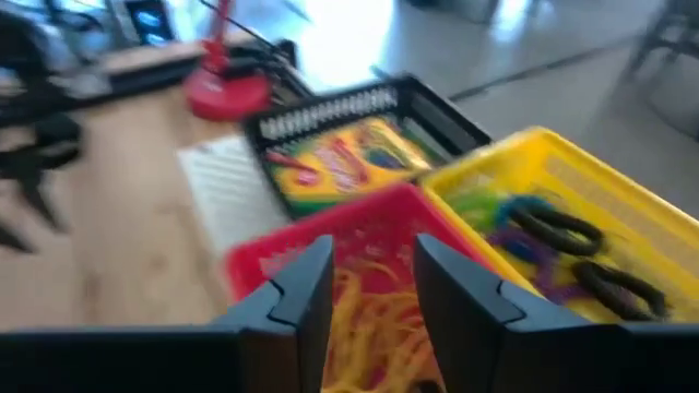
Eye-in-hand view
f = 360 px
Prompt: Camera distance of the red basket @ (375, 224)?
Response: approx. 8.3 inches

Prompt: I want to know the distance between the gripper fingertips and the yellow basket @ (532, 164).
Response: approx. 7.6 inches

Prompt: Are you pointing at the red basket @ (375, 224) closely enough that the miss is under 0.58 inches? Write 1 for yes and 0 for no.
Response: 0

